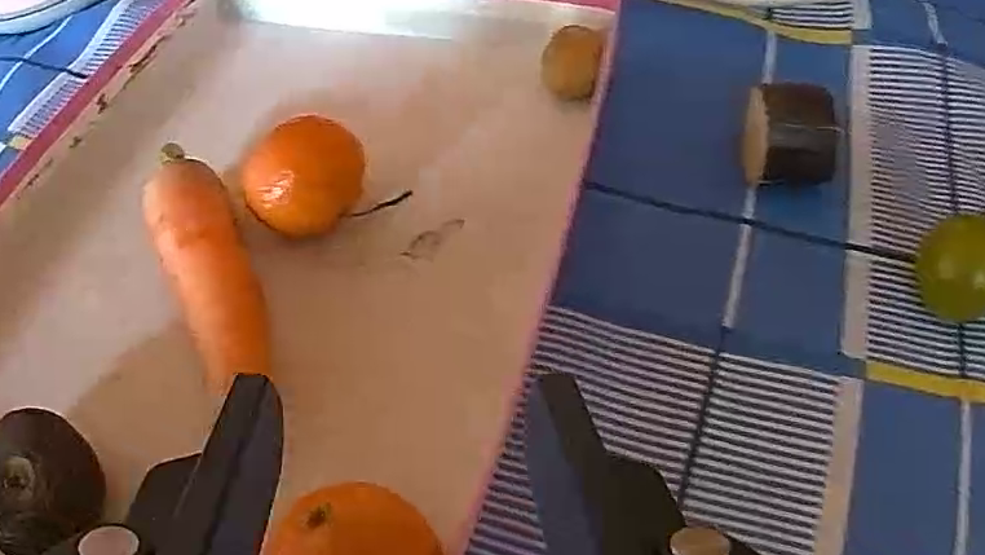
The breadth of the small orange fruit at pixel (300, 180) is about four centimetres.
